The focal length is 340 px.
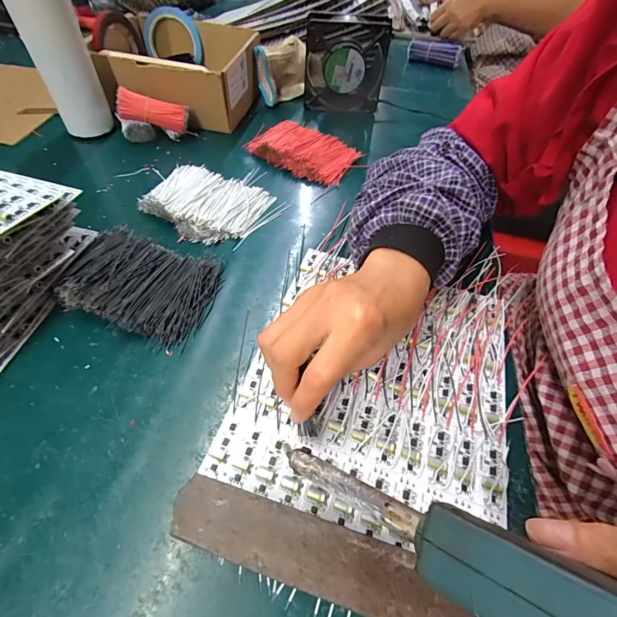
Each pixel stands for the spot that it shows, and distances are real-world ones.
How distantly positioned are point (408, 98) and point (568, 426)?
559mm

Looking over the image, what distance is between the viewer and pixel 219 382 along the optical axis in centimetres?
27.2

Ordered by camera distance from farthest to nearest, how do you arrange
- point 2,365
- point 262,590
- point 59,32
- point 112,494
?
1. point 59,32
2. point 2,365
3. point 112,494
4. point 262,590

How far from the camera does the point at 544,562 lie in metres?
0.112

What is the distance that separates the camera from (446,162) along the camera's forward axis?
320mm

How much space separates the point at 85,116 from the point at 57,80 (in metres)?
0.048

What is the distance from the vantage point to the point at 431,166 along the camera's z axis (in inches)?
12.32

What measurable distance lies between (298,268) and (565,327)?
22.1 centimetres

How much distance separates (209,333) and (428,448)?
195mm

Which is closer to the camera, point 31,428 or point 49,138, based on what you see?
point 31,428

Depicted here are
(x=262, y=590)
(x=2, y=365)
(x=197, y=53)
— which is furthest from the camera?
(x=197, y=53)

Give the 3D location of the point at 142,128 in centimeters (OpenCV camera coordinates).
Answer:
(-23.0, -25.0, 45.7)

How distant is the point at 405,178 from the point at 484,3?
0.751 m

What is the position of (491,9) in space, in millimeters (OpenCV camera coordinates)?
(399, -656, 739)

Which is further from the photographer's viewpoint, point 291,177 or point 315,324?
point 291,177

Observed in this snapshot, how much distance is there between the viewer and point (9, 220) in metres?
0.243

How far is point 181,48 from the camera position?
0.565 meters

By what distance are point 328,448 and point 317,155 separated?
367 mm

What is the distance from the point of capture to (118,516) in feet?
0.695

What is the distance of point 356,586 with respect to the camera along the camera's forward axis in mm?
188

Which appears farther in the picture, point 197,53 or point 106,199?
point 197,53

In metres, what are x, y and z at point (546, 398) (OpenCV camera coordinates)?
(0.180, 0.068, 0.266)

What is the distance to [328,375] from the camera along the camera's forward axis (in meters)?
0.204
